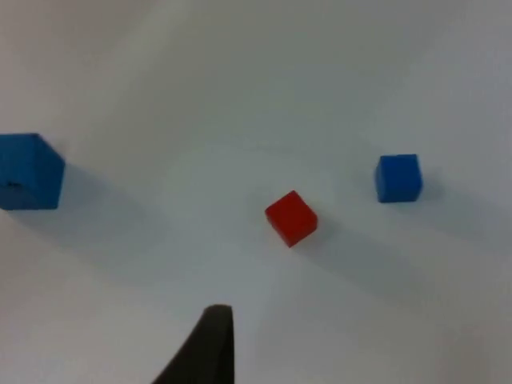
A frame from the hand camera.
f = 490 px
need width of the red block
No need to be exact.
3 centimeters
Verify: width of the small blue cube > 5 centimeters?
1: No 2: Yes
1
How far is the red block from where the picture was taken?
1: 54 centimeters 2: 37 centimeters
2
